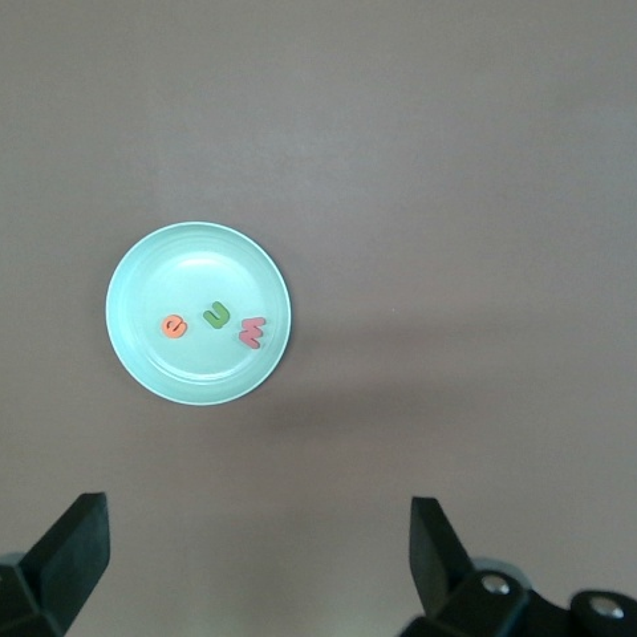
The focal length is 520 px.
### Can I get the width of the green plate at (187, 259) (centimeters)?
20.0 centimeters

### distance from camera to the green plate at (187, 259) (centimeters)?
56.1 centimeters

